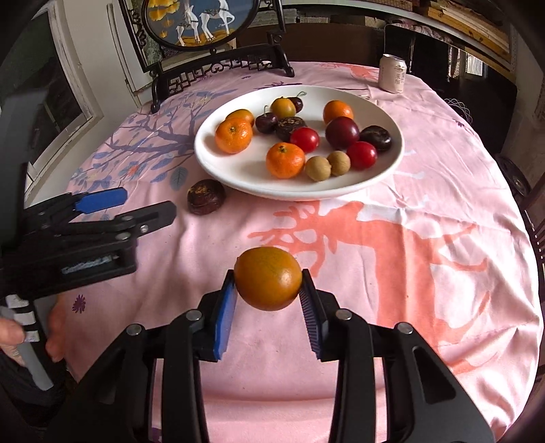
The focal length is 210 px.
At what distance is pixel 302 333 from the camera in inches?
5.19

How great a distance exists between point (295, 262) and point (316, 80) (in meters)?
0.47

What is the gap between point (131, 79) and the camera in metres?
0.95

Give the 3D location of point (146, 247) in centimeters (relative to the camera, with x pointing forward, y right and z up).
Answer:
(19.0, -12.8, -2.6)

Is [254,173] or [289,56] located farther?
[289,56]

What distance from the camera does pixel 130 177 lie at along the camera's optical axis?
27.0 centimetres

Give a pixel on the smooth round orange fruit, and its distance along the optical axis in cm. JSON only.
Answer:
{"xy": [268, 278], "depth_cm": 10.2}

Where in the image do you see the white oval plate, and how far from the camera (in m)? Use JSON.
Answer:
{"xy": [391, 164], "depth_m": 0.168}

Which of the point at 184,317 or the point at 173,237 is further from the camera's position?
the point at 173,237

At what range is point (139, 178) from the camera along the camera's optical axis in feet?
0.85

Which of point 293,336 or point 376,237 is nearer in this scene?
point 293,336

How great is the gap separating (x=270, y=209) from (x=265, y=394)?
0.518 ft

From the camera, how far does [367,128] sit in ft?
0.69

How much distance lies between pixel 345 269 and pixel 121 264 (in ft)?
0.61

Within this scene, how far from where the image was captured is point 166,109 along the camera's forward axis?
42.5 cm

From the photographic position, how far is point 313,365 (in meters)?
0.12

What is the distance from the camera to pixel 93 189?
11.04 inches

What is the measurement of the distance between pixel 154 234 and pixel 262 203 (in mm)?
119

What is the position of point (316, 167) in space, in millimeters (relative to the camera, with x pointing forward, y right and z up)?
(186, 43, 51)
